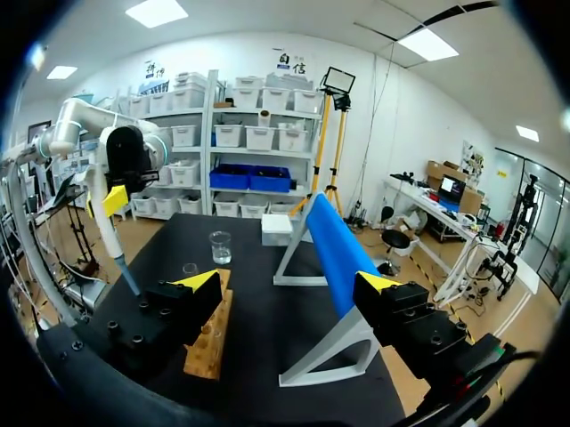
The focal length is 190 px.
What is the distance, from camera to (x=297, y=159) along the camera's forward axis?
7.925 feet

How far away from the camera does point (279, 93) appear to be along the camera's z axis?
1632 mm

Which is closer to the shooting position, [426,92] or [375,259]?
[375,259]

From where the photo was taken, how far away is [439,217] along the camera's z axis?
1351 millimetres

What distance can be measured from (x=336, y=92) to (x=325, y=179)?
1213mm

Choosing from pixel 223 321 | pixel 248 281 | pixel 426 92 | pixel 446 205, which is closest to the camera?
pixel 223 321

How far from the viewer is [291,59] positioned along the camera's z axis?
1.866 metres

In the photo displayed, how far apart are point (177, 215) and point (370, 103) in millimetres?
2637

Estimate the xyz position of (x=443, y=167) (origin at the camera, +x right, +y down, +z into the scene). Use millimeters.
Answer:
(2498, -646, 2212)

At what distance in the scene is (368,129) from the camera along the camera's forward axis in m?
2.302

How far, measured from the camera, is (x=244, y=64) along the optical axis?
6.043 ft

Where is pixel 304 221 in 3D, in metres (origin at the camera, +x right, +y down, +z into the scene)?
(0.034, 0.029, 0.414)

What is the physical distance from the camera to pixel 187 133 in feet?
5.504

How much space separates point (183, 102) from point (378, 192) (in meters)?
2.906

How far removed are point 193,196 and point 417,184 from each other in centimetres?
275.1

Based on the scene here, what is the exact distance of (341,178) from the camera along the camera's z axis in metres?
2.534

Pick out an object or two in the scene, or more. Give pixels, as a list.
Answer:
- beaker [218,245]
- glass tube [191,270]

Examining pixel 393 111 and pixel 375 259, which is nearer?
pixel 375 259
